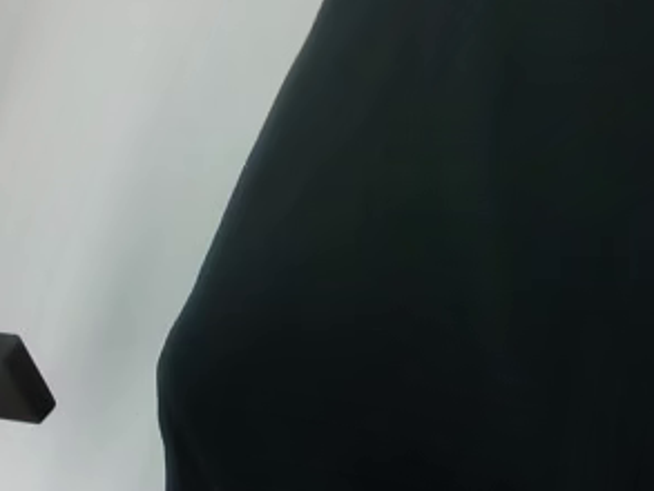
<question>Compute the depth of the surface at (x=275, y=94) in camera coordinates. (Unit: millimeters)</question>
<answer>roughly 432 mm</answer>
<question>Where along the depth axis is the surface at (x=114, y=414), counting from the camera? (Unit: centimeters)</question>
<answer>roughly 45.5 cm</answer>
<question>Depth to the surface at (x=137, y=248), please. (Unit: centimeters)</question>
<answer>roughly 47.7 cm</answer>
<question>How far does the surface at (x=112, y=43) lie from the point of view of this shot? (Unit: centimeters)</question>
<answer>roughly 54.7 cm</answer>
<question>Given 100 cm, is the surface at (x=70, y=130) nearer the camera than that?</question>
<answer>yes</answer>
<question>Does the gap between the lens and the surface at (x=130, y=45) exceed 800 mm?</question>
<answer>no</answer>
